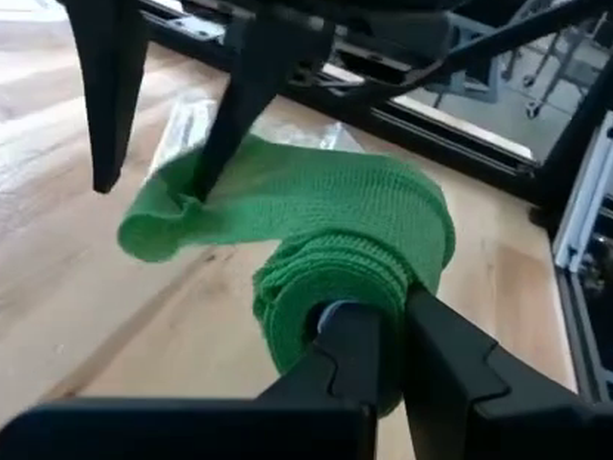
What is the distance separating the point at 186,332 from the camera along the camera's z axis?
0.771 feet

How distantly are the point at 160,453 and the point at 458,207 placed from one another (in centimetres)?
42.1

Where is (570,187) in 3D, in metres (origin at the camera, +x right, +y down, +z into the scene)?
(0.257, -0.041, 0.446)

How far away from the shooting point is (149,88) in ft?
1.431

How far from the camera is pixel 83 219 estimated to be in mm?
277

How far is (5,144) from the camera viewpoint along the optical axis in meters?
0.312

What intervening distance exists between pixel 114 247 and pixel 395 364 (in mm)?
214

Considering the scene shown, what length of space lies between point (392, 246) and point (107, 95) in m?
0.122

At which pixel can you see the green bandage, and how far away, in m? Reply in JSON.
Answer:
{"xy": [322, 243], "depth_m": 0.095}

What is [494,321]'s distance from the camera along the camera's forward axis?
1.013 ft

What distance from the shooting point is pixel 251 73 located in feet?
0.540

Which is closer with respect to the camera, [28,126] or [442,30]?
[442,30]

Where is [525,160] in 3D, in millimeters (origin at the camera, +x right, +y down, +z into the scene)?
(237, -75, 503)

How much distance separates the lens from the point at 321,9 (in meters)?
0.153

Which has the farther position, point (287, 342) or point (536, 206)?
point (536, 206)

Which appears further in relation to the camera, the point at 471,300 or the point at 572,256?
the point at 572,256

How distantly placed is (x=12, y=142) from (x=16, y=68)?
4.66 inches

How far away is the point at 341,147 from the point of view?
0.460m
